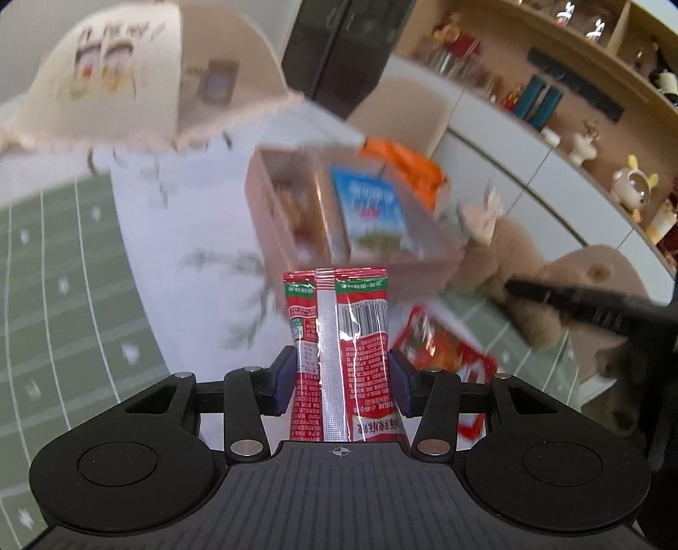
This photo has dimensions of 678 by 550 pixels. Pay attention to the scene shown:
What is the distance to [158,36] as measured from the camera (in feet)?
1.119

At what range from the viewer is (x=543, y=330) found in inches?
13.77

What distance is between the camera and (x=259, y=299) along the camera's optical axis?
0.288 m

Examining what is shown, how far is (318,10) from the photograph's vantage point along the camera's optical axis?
135.1 cm

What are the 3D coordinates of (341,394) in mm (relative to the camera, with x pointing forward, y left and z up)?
(139, -1, -53)

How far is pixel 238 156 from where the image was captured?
41.2 cm

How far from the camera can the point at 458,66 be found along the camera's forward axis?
1122 millimetres

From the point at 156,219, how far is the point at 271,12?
1.904 m

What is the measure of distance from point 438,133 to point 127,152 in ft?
3.242

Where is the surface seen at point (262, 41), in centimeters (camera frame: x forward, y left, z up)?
(56.4, 18.0, 55.1)

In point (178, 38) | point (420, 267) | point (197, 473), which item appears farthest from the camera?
point (178, 38)

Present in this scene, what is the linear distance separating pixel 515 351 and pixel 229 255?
14.42 inches

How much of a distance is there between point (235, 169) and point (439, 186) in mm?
300

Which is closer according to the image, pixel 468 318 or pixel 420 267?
pixel 420 267

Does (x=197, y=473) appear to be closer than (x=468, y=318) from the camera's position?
Yes

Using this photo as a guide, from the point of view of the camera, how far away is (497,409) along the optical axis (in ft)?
0.236

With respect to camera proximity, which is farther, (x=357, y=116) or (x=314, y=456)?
(x=357, y=116)

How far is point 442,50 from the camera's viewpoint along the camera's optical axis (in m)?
1.101

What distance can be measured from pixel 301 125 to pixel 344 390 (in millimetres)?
613

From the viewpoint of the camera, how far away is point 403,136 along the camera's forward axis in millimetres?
1087

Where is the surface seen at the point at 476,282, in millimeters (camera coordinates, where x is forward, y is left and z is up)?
(372, -172, -4)

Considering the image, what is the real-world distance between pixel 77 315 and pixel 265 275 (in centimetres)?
19.0

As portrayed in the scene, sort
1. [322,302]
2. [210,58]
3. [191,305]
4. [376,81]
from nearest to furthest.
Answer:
[322,302]
[191,305]
[210,58]
[376,81]
